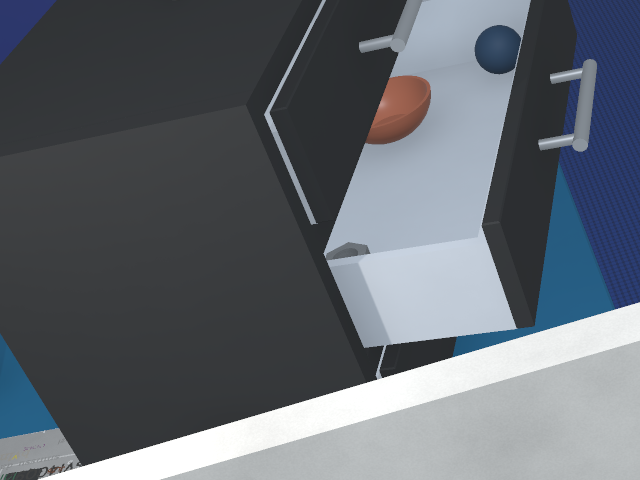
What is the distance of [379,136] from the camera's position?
3.455 ft

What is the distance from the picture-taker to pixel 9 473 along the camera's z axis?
1060mm

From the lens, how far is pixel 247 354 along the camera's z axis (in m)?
0.849

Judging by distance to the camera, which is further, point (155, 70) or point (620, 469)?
point (155, 70)

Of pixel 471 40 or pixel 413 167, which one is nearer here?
pixel 413 167

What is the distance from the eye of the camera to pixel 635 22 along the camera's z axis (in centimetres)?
277.5

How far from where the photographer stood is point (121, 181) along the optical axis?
0.784 m

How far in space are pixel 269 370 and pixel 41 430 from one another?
1.204ft

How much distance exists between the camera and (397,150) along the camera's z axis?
3.492 ft

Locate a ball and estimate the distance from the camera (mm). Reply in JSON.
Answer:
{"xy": [497, 49], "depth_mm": 1083}

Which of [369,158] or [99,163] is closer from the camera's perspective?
[99,163]

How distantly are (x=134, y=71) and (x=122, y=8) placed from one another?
0.137m

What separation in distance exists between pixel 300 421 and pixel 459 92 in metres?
0.704

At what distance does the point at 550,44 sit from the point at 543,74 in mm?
55

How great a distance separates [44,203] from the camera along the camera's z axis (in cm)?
81.0

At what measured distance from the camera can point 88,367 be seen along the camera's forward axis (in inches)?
35.18

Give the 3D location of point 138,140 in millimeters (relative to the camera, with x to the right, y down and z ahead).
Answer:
(-110, -61, 762)

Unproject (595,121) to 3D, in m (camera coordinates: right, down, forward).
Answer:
(0.548, -0.236, 2.490)
